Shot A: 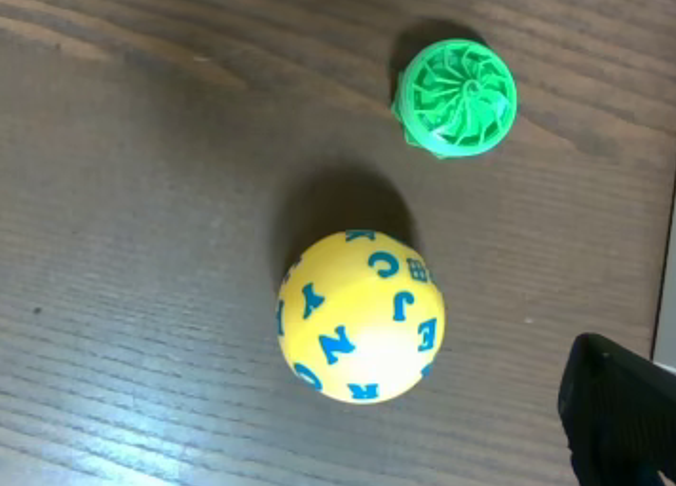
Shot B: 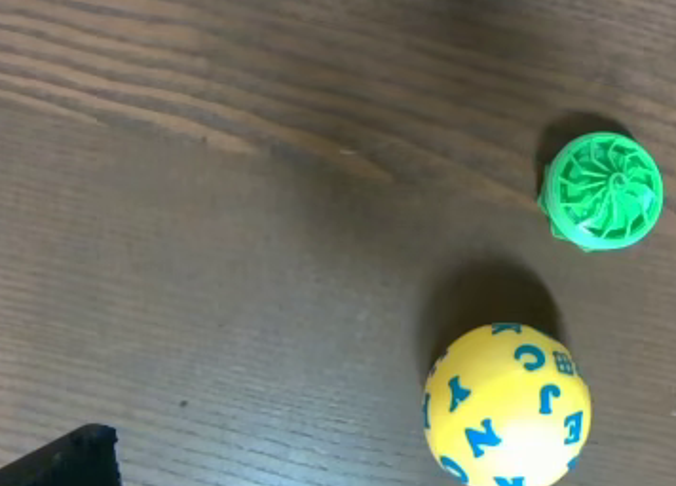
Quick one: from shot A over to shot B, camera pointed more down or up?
Up

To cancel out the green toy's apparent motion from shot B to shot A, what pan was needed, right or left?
Left

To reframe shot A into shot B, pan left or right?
Left

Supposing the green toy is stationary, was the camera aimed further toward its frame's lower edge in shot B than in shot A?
No

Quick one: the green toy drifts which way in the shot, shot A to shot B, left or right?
Right

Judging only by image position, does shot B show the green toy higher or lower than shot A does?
Lower

